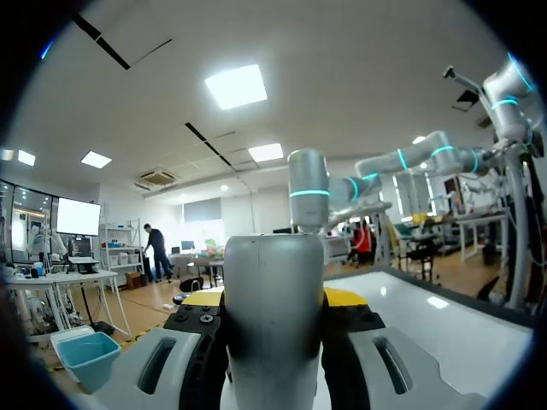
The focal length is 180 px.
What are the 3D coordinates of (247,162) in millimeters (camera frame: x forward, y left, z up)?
(3859, 671, 1077)

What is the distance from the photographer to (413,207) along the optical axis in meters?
3.853

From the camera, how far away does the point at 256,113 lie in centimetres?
225.4

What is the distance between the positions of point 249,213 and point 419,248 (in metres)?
4.121

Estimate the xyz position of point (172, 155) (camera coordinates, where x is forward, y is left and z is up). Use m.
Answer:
(2.856, 1.972, 1.040)

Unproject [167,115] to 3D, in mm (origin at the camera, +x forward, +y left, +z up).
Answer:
(1830, 1459, 1273)

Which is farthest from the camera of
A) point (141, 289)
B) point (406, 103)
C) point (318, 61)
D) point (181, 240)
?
point (181, 240)

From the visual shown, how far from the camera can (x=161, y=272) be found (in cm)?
379.6

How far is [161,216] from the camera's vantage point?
4.709 metres

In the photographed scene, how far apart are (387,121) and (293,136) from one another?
1758 millimetres

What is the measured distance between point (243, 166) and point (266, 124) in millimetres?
1613

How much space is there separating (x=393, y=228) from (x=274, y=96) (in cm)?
248.9

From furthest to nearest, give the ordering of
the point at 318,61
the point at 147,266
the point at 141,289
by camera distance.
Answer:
the point at 147,266, the point at 141,289, the point at 318,61

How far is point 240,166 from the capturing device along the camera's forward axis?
4034 mm

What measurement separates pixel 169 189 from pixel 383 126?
17.131ft

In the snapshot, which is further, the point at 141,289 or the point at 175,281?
the point at 175,281

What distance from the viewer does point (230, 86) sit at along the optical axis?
1578 millimetres

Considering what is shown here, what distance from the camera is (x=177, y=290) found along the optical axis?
3124 mm

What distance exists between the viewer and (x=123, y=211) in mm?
3434

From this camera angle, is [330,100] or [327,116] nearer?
[330,100]

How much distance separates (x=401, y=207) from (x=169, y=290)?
19.488 feet

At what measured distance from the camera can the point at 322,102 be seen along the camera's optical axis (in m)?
2.118

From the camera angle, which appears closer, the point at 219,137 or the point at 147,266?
the point at 219,137
